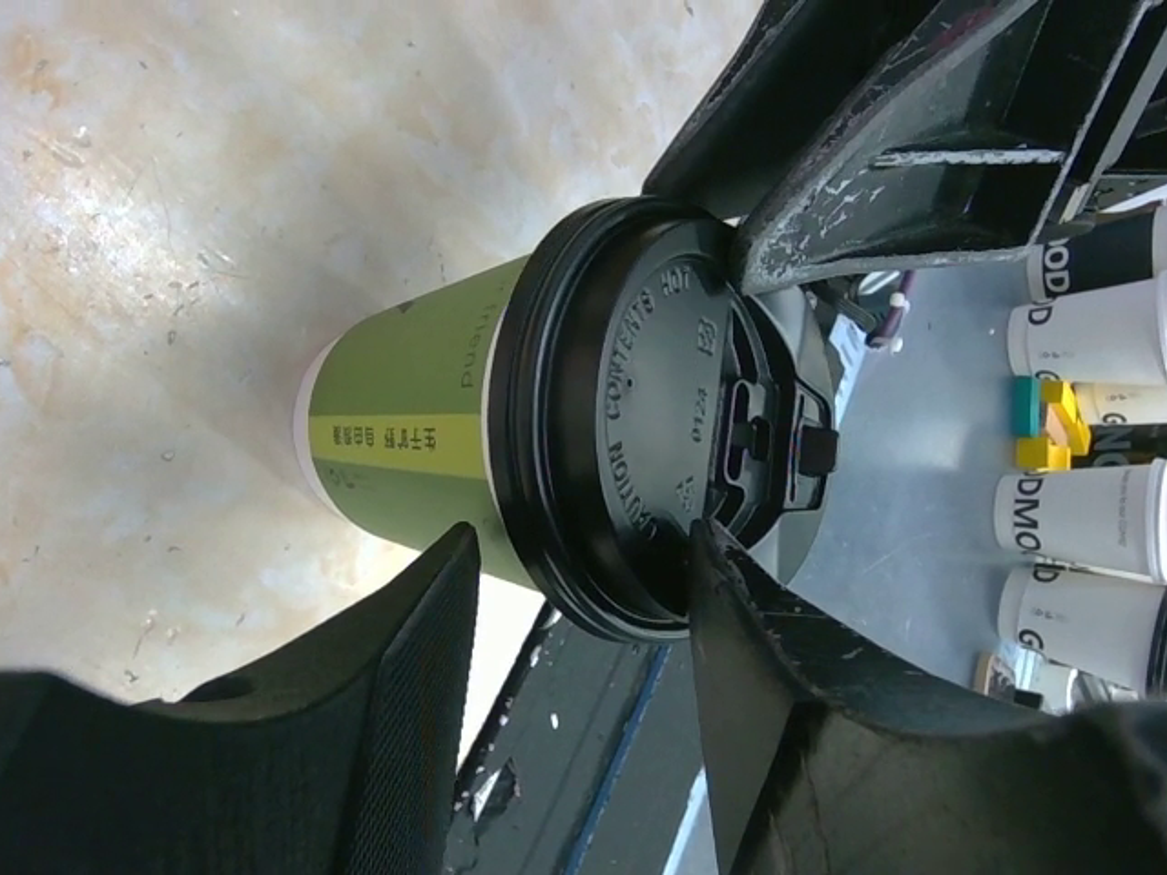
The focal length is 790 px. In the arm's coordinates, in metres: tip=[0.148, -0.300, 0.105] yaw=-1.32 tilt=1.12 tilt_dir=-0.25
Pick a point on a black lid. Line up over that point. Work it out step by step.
Black lid: at (644, 405)
Spot straight below the gripper: (579, 539)
Error right in the picture ≈ -0.001 m
Error up in the picture ≈ 0.025 m
Picture right, in the arm's axes = (cos(yaw), sin(yaw)) = (cos(-1.32), sin(-1.32)) = (0.248, -0.969)
Picture up, in the arm's axes = (-sin(yaw), cos(yaw)) = (0.969, 0.248)
Move = error right * picture right + error up * picture up = -0.001 * (0.248, -0.969) + 0.025 * (0.969, 0.248) = (0.024, 0.007) m
New position = tip + move = (0.148, -0.300) + (0.024, 0.007) = (0.172, -0.293) m
Length of the move = sqrt(0.024^2 + 0.007^2) = 0.025 m
Lined up to begin with (within 0.02 m)? 0.025 >= 0.02, so no
